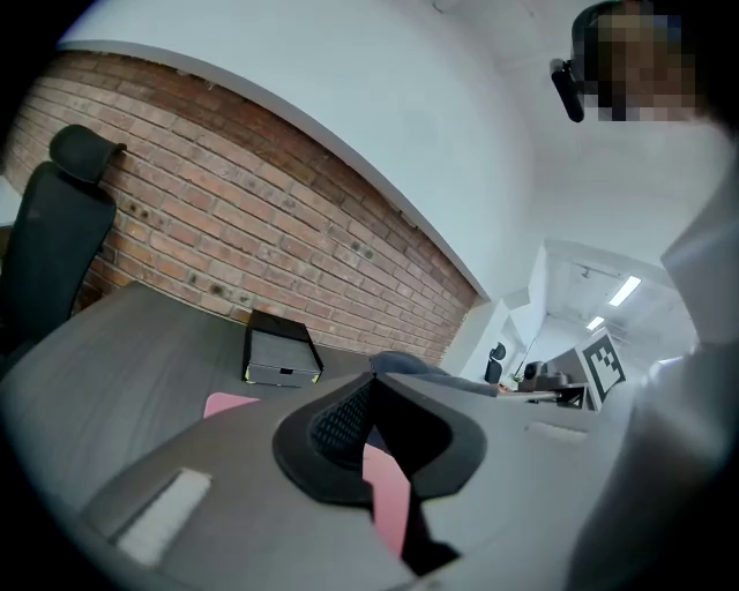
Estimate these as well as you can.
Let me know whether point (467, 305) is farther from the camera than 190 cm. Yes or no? no
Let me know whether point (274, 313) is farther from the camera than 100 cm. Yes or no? no
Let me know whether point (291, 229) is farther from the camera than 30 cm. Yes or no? yes
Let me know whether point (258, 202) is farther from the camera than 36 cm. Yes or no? yes
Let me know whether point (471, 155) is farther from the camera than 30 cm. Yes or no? yes
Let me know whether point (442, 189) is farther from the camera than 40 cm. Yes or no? yes
